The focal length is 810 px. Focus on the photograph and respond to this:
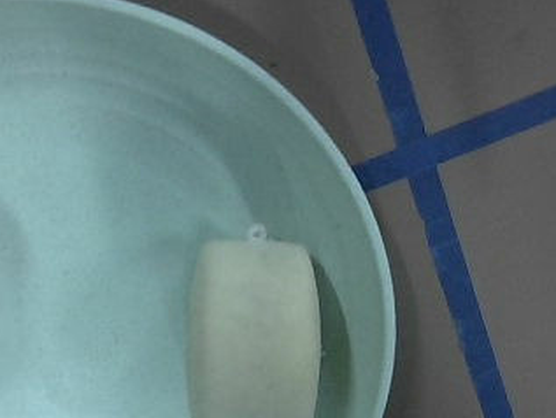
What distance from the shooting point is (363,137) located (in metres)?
0.249

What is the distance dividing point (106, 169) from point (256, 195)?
0.045m

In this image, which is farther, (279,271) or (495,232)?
(495,232)

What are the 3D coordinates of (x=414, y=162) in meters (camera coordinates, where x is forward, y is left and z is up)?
(0.253, -0.043, 0.014)

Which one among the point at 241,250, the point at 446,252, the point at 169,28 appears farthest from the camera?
the point at 446,252

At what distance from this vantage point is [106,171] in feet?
0.786

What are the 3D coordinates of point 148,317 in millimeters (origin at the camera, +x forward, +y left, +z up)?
(252, 40, -34)

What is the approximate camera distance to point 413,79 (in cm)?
24.7

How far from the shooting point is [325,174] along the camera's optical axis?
9.11 inches

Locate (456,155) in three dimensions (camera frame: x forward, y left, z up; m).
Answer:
(0.254, -0.056, 0.017)

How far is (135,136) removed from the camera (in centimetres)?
23.8

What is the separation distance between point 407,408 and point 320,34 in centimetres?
12.7

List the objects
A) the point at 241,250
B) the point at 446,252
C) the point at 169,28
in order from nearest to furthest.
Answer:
1. the point at 169,28
2. the point at 241,250
3. the point at 446,252

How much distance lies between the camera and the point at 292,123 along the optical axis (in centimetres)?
22.6

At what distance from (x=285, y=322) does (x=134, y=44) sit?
8.5cm

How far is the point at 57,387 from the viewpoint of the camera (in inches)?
9.98

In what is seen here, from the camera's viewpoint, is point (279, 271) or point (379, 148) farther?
point (379, 148)

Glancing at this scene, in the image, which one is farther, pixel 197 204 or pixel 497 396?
pixel 497 396

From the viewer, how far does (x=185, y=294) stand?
0.824 feet

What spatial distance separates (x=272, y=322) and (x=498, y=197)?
0.088 meters

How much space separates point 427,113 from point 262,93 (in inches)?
2.24

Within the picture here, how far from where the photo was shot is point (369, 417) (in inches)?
9.65

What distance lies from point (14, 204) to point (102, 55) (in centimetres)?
5.2
